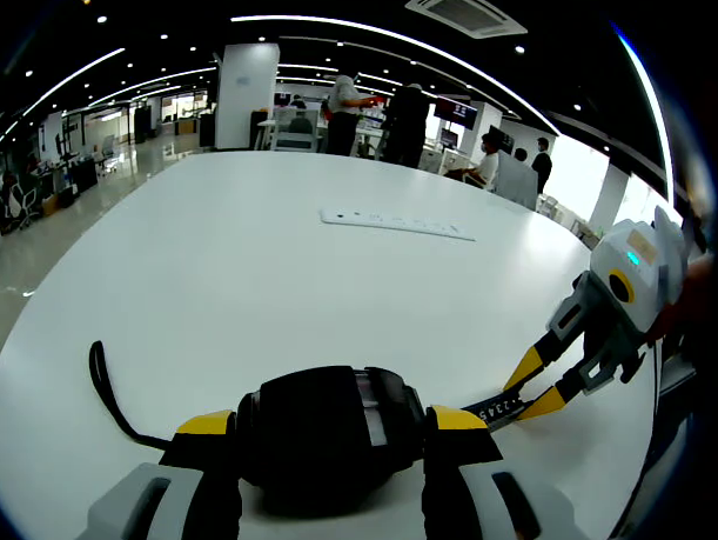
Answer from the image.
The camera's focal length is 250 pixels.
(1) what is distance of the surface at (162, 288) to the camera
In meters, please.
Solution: around 0.189 meters
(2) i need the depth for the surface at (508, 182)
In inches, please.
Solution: around 46.0 inches
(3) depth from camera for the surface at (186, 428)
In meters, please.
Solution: around 0.064 meters
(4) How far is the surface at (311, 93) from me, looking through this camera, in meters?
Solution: around 4.823 meters
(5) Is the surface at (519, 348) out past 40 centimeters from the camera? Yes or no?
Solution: no
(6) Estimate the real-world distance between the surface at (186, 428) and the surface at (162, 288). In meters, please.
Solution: around 0.182 meters
